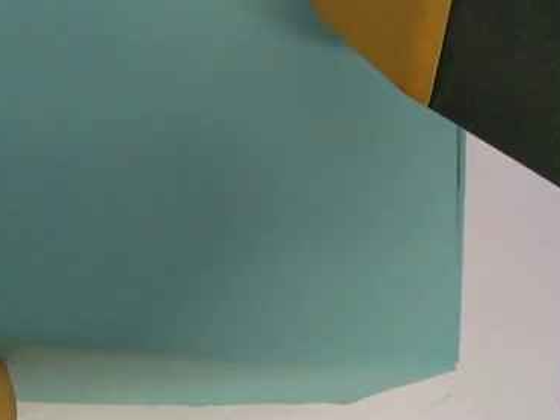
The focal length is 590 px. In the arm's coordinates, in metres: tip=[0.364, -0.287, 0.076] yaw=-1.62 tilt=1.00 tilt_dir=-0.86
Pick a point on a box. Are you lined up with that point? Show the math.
Box: pixel (195, 138)
Going straight down, the gripper lands at: (192, 369)
Error right in the picture ≈ -0.002 m
Error up in the picture ≈ 0.043 m
Picture right, in the arm's axes = (cos(yaw), sin(yaw)) = (cos(-1.62), sin(-1.62)) = (-0.049, -0.999)
Picture up, in the arm's axes = (-sin(yaw), cos(yaw)) = (0.999, -0.049)
Move = error right × picture right + error up × picture up = -0.002 × (-0.049, -0.999) + 0.043 × (0.999, -0.049) = (0.043, 0.000) m
Goal = tip + move = (0.364, -0.287) + (0.043, 0.000) = (0.407, -0.287) m
Distance to move = √(0.043² + 0.000²) = 0.043 m
Lined up (within 0.02 m)? 0.043 ≥ 0.02, so no
